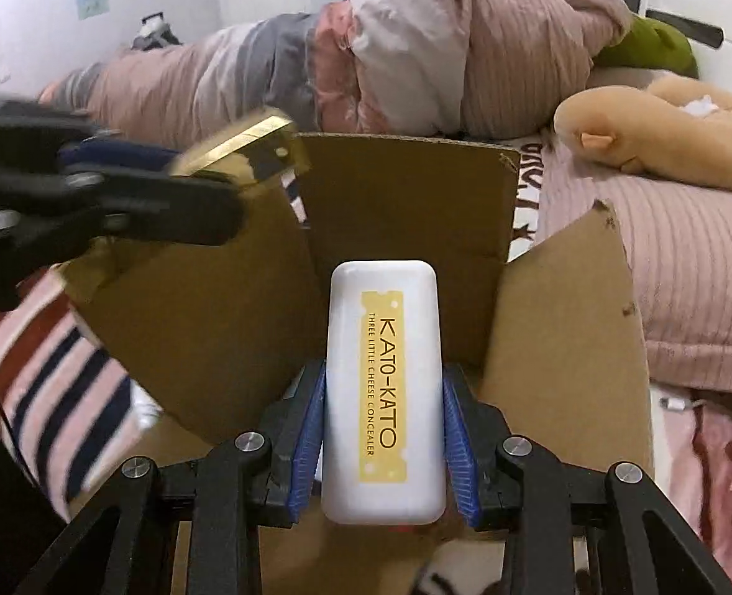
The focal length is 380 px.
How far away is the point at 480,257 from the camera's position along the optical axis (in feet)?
0.688

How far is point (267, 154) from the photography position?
10.0 centimetres

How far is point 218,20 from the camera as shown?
2617 millimetres

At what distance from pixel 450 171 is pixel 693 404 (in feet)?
0.845

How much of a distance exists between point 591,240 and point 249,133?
5.49 inches

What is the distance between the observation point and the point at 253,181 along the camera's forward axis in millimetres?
103

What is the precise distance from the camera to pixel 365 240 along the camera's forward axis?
0.235m

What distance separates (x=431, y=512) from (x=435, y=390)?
0.113 feet

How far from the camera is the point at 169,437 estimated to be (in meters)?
0.145

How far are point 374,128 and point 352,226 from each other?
1.378 ft

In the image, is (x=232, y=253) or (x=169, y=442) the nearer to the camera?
(x=169, y=442)

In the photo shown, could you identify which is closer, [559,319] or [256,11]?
[559,319]

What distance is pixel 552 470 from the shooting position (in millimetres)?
65

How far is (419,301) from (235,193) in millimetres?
62

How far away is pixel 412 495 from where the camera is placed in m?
0.091

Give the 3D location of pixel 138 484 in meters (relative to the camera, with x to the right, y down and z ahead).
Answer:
(-0.046, 0.039, 0.061)

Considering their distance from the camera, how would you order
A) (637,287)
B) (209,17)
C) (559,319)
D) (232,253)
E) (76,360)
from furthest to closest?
(209,17)
(76,360)
(637,287)
(232,253)
(559,319)

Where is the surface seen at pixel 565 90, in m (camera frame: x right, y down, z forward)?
(0.298, -0.306, 0.452)

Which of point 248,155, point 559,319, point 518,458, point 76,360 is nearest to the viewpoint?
point 518,458

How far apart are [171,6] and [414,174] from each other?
11.101ft

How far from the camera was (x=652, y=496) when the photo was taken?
0.172 ft

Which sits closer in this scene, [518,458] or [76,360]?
[518,458]

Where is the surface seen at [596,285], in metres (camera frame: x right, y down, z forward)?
(0.088, -0.003, 0.126)
